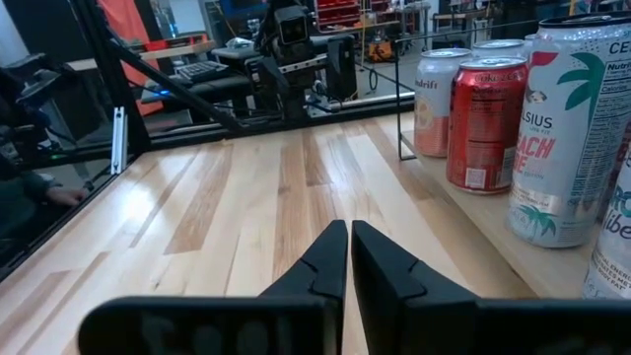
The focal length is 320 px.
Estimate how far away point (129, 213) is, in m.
0.478
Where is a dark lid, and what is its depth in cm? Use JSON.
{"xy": [601, 19], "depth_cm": 17.4}
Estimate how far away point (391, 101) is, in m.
0.746
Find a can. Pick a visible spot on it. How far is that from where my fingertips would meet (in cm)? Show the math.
Where the fingertips would meet: pixel (350, 234), depth ≈ 10.9 cm
Can: pixel (441, 60), depth ≈ 35.1 cm
Forward = object depth - fingertip depth = 35.1 - 10.9 = 24.2 cm
Right of the fingertips ≈ 12.4 cm
Down from the fingertips ≈ -14.9 cm
Distance = √(forward² + right² + down²) = √(24.2² + 12.4² + (-14.9)²) = 31.0 cm
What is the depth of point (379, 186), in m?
0.444
